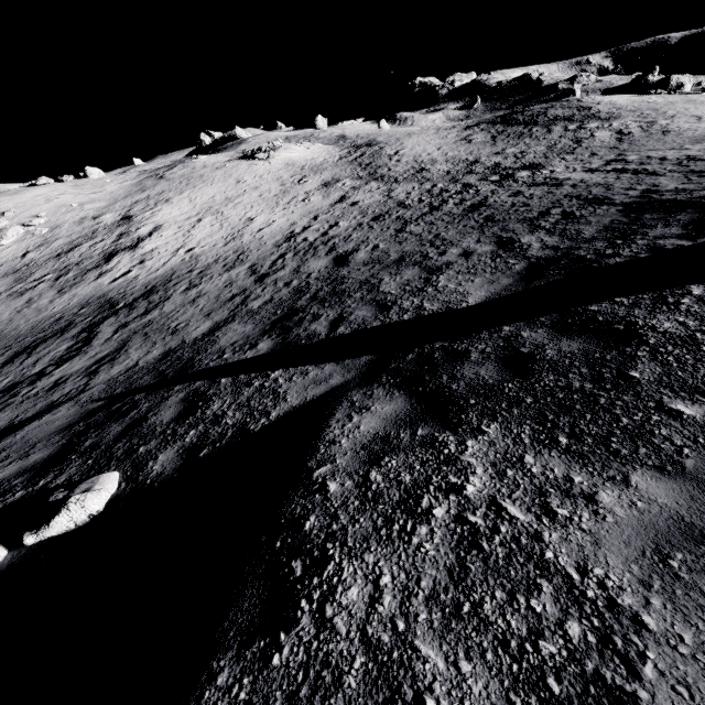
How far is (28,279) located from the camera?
19.9 meters

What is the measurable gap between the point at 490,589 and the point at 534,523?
519 millimetres

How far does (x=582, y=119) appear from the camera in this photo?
2695 cm

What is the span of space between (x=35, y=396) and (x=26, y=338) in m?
6.36

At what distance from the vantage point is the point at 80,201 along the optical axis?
1199 inches

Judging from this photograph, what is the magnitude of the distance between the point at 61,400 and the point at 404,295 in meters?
8.68

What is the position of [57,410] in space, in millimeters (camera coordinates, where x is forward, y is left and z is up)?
(7664, 6407, -1257)

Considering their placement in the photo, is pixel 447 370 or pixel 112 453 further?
pixel 112 453

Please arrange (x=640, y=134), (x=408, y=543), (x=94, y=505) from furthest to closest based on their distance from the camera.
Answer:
(x=640, y=134) → (x=94, y=505) → (x=408, y=543)

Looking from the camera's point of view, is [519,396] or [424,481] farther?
[519,396]

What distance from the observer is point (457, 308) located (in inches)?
252

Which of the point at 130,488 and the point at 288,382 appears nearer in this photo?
the point at 130,488

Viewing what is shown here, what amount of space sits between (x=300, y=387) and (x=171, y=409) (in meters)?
2.32

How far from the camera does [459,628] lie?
1598 mm

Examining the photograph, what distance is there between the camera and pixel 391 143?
124ft

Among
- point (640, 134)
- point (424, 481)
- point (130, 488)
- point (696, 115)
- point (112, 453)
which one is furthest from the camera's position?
point (696, 115)

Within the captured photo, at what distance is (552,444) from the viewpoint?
2.70m

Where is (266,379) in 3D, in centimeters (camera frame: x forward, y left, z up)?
(596, 146, -46)

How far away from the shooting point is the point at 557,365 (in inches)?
145

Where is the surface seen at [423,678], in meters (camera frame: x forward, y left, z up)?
(1.45, -0.29, -1.34)

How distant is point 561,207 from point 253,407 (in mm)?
10831

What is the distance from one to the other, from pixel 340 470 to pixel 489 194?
53.4 feet

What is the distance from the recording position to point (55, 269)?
802 inches
